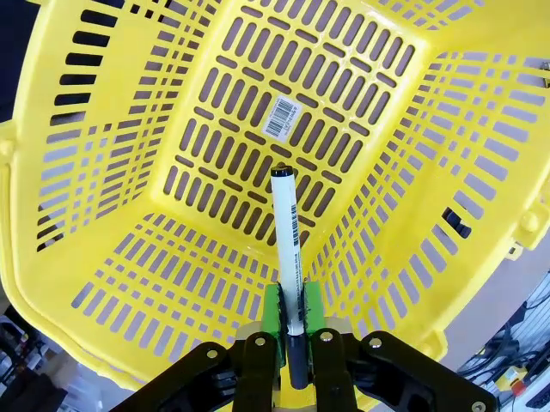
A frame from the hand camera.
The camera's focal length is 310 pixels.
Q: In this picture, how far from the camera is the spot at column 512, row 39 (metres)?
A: Approximately 0.134 meters
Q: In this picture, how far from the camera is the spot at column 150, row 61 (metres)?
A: Approximately 0.196 meters
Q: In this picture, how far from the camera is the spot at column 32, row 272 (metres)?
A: Approximately 0.171 meters
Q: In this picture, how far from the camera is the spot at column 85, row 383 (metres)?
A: Approximately 2.034 meters
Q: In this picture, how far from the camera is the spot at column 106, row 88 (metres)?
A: Approximately 0.168 meters
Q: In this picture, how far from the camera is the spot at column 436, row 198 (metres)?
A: Approximately 0.175 meters
